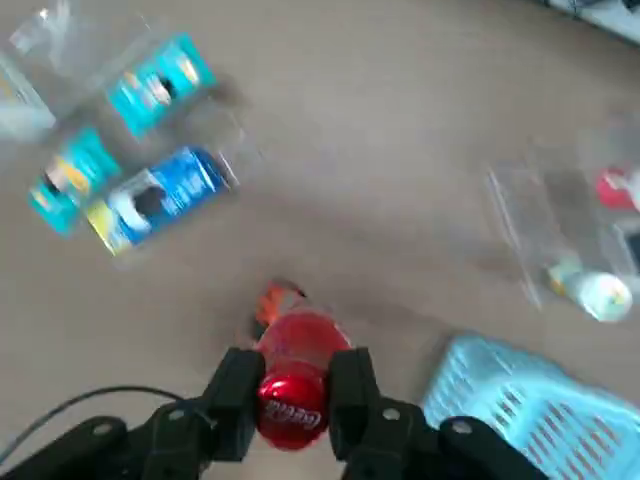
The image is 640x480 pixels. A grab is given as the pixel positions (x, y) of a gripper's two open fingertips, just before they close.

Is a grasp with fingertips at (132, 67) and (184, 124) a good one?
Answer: Yes

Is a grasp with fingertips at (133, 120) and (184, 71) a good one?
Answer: No

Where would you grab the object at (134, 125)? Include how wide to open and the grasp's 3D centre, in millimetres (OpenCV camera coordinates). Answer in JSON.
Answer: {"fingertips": [[147, 59], [185, 122]], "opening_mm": 83, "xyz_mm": [-189, -184, 464]}

